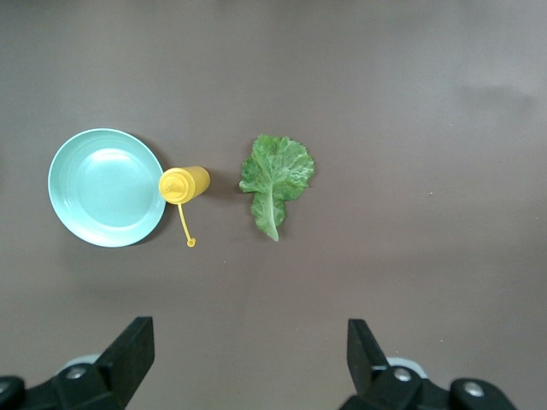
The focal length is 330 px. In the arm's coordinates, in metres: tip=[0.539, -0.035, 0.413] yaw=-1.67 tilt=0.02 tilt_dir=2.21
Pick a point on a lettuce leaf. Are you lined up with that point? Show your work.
Lettuce leaf: pixel (275, 179)
Going straight down, the gripper lands at: (271, 211)
Error right in the image ≈ 0.008 m
Error up in the image ≈ 0.053 m
Image right, in the arm's axes = (cos(yaw), sin(yaw)) = (cos(-1.67), sin(-1.67)) = (-0.099, -0.995)
Image up, in the arm's axes = (-sin(yaw), cos(yaw)) = (0.995, -0.099)
Move = error right * image right + error up * image up = 0.008 * (-0.099, -0.995) + 0.053 * (0.995, -0.099) = (0.052, -0.013) m
New position = tip + move = (0.539, -0.035) + (0.052, -0.013) = (0.591, -0.048) m
Length of the move = sqrt(0.052^2 + (-0.013)^2) = 0.054 m
Lined up (within 0.02 m)? 0.054 >= 0.02, so no
